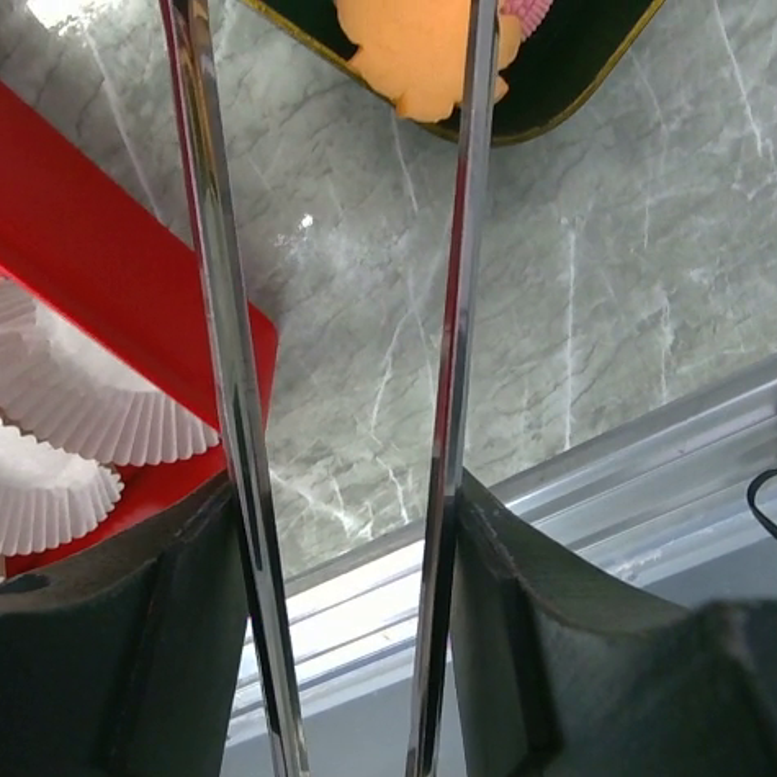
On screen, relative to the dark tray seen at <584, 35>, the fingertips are lower.
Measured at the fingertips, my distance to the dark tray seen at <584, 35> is 12 cm.
